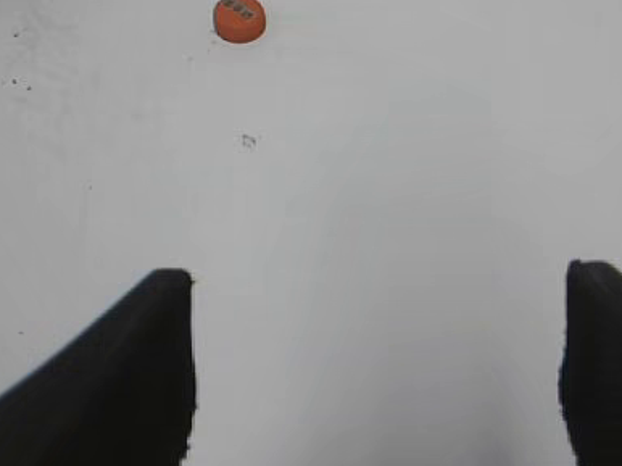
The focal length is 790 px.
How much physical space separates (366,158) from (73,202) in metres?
0.14

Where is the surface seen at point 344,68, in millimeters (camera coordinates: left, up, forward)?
(-18, 92, 437)

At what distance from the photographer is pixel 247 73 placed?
17.16 inches

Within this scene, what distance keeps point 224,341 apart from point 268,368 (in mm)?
23

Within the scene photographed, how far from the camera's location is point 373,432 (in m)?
0.33

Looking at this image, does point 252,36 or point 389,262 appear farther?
point 252,36

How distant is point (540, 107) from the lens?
42.1 cm

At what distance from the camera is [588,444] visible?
0.11 m

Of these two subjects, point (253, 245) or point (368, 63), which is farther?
point (368, 63)

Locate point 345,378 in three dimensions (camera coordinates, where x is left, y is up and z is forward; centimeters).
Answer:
(-1.5, -6.2, 34.5)

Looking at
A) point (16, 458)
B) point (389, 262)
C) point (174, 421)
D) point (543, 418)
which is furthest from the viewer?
point (389, 262)

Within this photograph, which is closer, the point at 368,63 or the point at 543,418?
the point at 543,418

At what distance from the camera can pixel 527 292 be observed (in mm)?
363

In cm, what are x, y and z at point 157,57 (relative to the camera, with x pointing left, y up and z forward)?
(8.5, 9.8, 44.3)

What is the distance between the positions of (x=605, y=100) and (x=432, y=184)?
0.12 metres

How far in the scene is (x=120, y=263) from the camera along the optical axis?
0.38m

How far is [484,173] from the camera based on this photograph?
39.9 centimetres

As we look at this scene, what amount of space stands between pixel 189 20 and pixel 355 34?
0.10 m

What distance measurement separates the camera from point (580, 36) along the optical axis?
0.45m

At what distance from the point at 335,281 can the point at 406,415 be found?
0.07 metres

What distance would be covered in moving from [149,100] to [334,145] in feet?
0.34

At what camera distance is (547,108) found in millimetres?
420

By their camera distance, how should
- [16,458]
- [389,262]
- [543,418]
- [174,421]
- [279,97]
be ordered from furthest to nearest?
[279,97]
[389,262]
[543,418]
[174,421]
[16,458]
